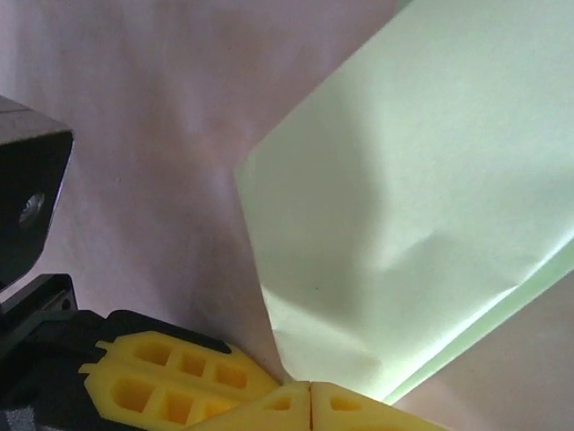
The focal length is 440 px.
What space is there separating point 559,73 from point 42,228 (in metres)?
0.126

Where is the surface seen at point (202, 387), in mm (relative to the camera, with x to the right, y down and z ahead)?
(-23, 48, 120)

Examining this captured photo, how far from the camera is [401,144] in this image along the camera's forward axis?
94mm

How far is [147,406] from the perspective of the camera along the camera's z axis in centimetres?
10.8

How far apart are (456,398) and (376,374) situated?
0.73 inches

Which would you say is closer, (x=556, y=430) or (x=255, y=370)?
(x=556, y=430)

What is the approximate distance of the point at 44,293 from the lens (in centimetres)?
15.4

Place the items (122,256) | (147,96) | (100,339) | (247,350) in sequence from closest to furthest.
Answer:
1. (100,339)
2. (247,350)
3. (147,96)
4. (122,256)

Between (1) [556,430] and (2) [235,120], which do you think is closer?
(1) [556,430]

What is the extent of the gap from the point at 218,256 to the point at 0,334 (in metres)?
0.069

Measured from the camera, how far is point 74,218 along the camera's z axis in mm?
229

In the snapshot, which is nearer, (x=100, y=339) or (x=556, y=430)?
(x=556, y=430)

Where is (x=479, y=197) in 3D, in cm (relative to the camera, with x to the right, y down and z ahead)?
(3.7, -0.3, 8.2)

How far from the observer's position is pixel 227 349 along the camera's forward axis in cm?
14.1

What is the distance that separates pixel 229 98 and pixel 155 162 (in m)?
0.049

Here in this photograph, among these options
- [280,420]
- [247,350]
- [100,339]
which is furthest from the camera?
[247,350]

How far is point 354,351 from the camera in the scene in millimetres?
104

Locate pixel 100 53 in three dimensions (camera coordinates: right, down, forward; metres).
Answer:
(-0.078, -0.068, 0.190)

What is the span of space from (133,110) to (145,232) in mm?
49

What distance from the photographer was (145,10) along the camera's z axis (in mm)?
163

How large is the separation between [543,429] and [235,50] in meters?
0.124

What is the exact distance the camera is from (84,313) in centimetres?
13.4

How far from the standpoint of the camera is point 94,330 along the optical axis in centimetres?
12.8
